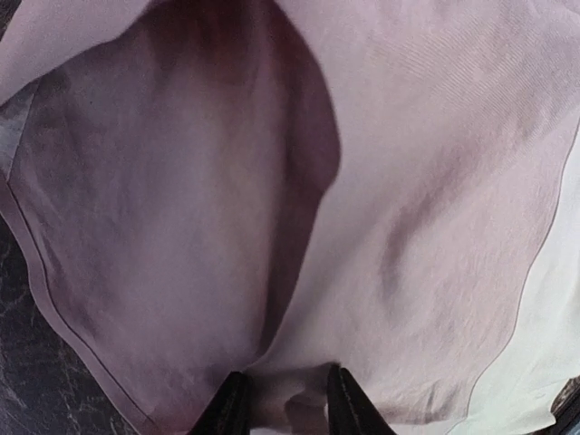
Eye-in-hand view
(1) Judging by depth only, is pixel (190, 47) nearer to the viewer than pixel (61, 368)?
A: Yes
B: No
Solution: A
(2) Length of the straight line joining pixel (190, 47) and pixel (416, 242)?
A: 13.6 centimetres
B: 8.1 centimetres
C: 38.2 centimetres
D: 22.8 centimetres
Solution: B
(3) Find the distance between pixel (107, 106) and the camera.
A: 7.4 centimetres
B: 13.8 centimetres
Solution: A
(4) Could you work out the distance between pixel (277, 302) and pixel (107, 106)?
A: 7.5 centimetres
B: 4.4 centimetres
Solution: A
